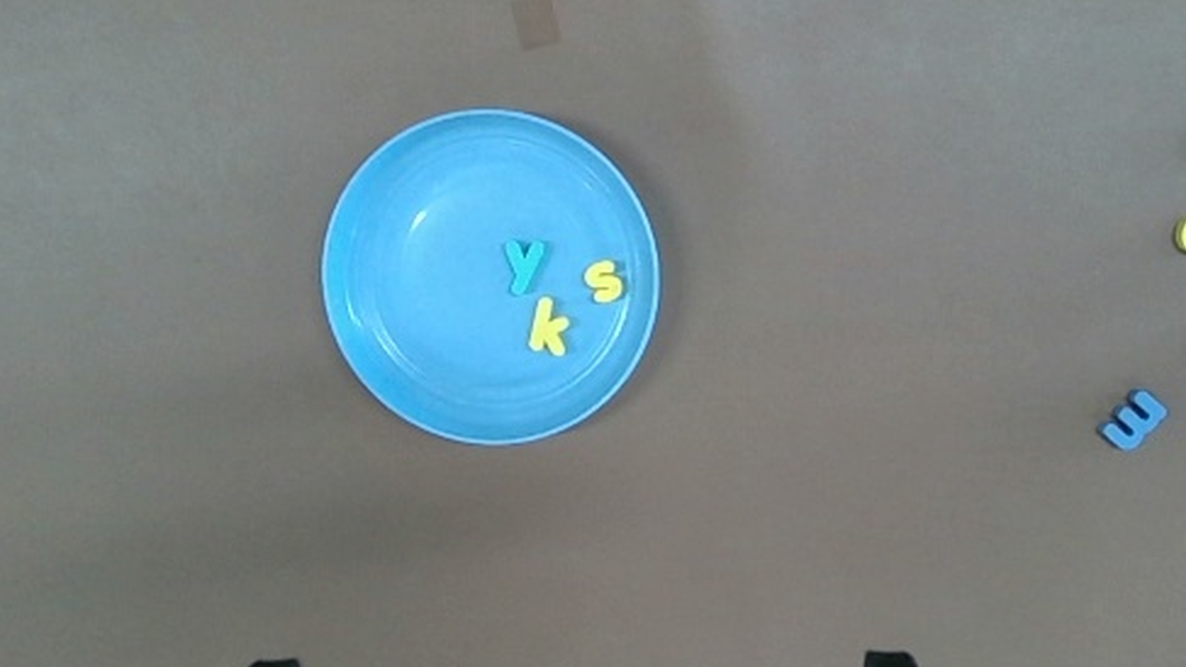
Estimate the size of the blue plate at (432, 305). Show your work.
Physical size ≈ 19.8 cm
Edge pixels: (490, 110), (490, 444)
Size in the image = 444 - 110 = 334 px
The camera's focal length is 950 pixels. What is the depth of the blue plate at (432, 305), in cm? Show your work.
Depth = focal length × physical size / size in the image = 950 × 19.8 / 334 = 56.3 cm
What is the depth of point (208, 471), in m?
0.60
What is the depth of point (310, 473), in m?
0.60
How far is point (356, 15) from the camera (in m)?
0.55
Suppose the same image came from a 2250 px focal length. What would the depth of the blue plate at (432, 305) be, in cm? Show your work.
Depth = focal length × physical size / size in the image = 2250 × 19.8 / 334 = 133.4 cm
